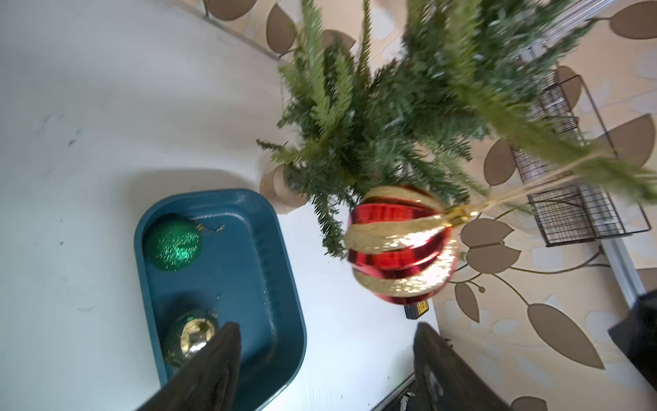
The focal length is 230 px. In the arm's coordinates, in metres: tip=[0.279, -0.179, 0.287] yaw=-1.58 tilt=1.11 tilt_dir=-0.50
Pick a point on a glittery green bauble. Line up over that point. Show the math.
Glittery green bauble: at (172, 244)
Where the gripper would land: (179, 328)
Error right in the image ~ -0.029 m
Error up in the image ~ 0.078 m
Image right, in the arm's axes = (cos(yaw), sin(yaw)) = (cos(-1.58), sin(-1.58)) = (-0.009, -1.000)
Image up, in the arm's axes = (-sin(yaw), cos(yaw)) = (1.000, -0.009)
Move = error right * image right + error up * image up = -0.029 * (-0.009, -1.000) + 0.078 * (1.000, -0.009) = (0.078, 0.028) m
Goal = tip + move = (0.279, -0.179) + (0.078, 0.028) = (0.357, -0.151) m
Distance to move = sqrt(0.078**2 + 0.028**2) = 0.083 m
Lined up before the move (within 0.02 m)? 0.083 >= 0.02, so no
